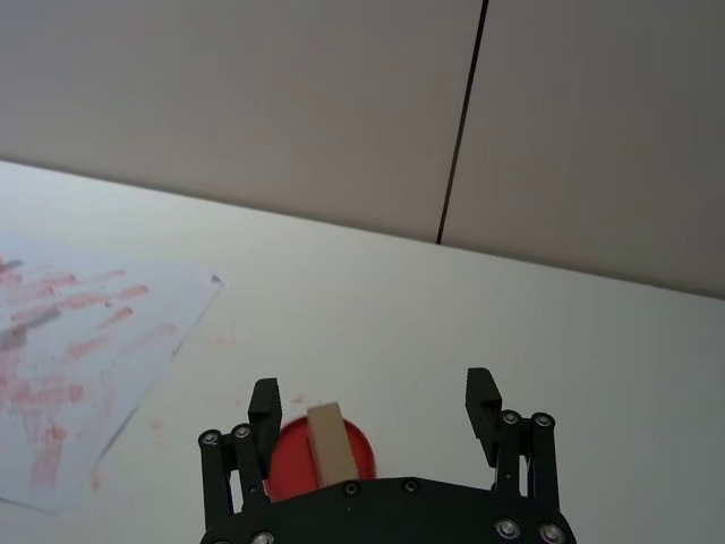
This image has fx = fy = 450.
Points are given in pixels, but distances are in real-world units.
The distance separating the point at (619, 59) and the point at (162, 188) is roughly 46 cm.
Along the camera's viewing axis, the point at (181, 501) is 25 cm out.
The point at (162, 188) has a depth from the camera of 52 cm.
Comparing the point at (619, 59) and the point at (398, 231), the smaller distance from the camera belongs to the point at (619, 59).
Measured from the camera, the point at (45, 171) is 51 cm away.
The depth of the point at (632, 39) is 30 cm.
